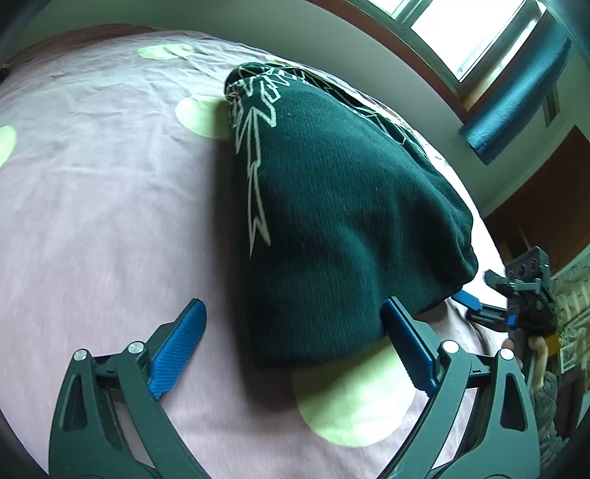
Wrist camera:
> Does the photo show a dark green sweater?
yes
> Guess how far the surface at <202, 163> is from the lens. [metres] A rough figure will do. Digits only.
0.17
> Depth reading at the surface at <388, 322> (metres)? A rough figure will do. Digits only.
0.10
